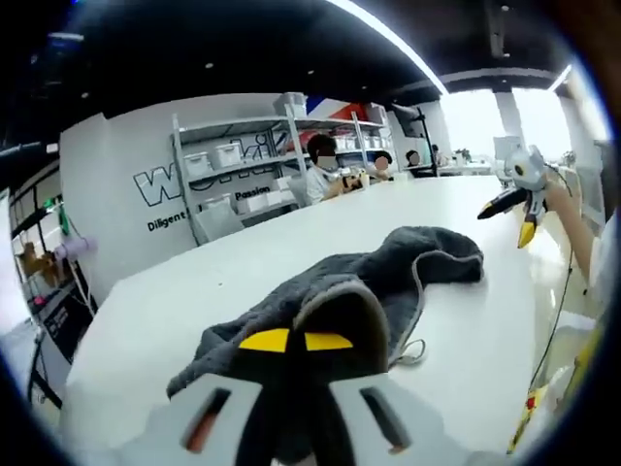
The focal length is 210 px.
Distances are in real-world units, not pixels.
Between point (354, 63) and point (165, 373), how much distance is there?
445.2 cm

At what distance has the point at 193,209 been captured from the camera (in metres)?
2.029

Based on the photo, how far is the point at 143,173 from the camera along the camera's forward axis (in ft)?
5.972

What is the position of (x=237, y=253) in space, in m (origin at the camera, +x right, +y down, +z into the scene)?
(-0.246, 0.069, 0.714)

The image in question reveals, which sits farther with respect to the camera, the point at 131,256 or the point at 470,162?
the point at 470,162

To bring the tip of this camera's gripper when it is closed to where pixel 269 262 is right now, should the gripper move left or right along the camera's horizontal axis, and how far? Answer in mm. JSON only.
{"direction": "left", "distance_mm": 97}

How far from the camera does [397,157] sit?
4904mm

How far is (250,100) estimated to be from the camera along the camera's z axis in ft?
8.828

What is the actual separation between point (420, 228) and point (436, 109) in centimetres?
655.1

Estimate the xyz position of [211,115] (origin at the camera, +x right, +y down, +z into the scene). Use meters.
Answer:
(-1.329, -1.683, 2.316)

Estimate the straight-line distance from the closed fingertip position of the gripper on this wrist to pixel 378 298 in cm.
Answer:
19.2

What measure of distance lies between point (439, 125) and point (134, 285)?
6.858 meters

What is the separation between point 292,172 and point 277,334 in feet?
10.572

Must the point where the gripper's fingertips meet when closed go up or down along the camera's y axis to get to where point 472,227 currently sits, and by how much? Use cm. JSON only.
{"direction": "up", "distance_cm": 6.9}

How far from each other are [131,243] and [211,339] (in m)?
2.496

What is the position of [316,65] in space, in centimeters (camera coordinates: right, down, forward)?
(19.8, -291.5, 265.2)

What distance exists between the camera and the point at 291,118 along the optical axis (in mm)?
2508

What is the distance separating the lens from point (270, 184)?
9.561 feet

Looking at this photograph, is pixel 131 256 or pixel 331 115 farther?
pixel 331 115

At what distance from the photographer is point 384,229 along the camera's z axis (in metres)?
0.592

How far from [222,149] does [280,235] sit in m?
1.614

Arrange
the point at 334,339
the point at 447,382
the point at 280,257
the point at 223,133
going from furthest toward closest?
the point at 223,133 > the point at 280,257 > the point at 447,382 > the point at 334,339

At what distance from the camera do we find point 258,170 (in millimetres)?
2787

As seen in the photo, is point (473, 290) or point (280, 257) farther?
point (280, 257)

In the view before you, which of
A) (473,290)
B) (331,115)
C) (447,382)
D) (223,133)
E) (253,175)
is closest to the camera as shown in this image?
(447,382)

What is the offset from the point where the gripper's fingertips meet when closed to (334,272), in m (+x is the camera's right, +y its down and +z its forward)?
(0.050, 0.012, 0.208)

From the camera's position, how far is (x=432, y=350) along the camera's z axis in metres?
0.170
